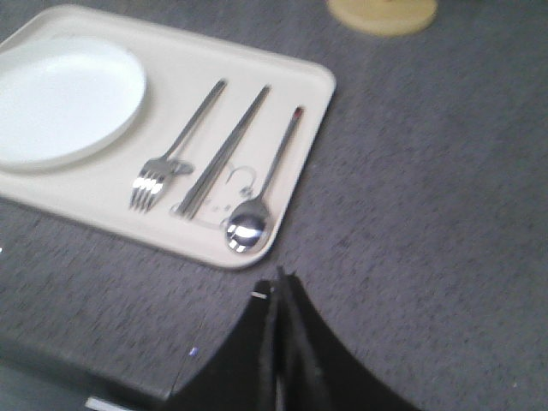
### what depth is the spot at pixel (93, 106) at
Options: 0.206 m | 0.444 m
0.444 m

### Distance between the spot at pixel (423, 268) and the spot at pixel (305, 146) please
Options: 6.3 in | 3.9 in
6.3 in

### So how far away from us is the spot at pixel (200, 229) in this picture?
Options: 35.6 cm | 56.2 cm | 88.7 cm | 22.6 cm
35.6 cm

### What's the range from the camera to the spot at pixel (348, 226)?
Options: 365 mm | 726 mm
365 mm

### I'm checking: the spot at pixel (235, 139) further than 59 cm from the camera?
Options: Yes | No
No

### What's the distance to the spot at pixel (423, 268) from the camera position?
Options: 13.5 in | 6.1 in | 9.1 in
13.5 in

